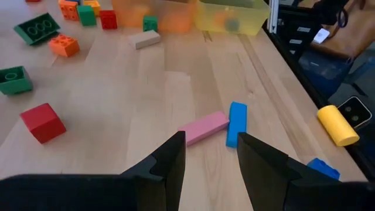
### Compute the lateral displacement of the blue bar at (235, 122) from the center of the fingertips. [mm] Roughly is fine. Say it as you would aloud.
Fifty-six millimetres right

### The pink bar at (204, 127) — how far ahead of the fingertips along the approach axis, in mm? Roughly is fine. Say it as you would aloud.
One hundred thirty-nine millimetres

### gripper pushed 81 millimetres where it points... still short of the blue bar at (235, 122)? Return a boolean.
True

